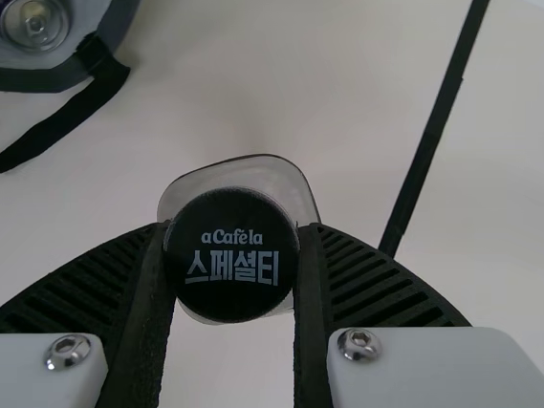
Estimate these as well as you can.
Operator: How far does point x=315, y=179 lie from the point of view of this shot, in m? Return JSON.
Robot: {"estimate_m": 0.366}
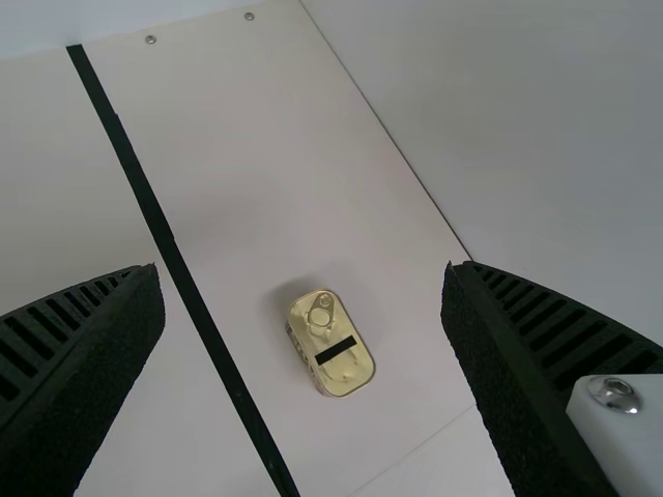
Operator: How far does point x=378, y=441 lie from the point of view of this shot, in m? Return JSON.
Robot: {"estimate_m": 0.406}
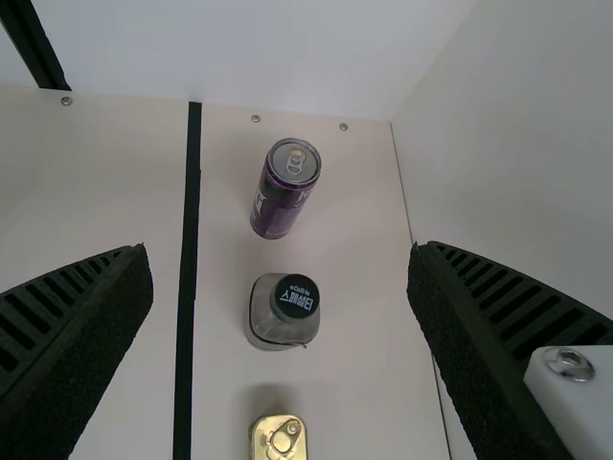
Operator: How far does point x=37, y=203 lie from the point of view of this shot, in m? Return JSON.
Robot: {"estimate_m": 0.446}
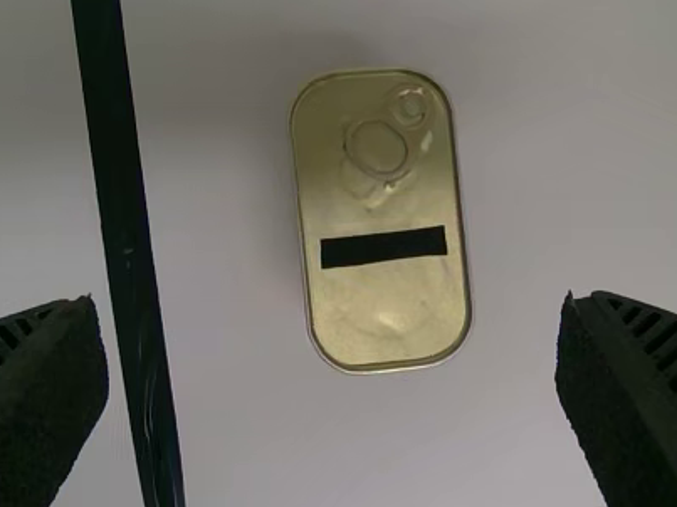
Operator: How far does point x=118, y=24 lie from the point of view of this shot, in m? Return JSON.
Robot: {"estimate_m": 0.263}
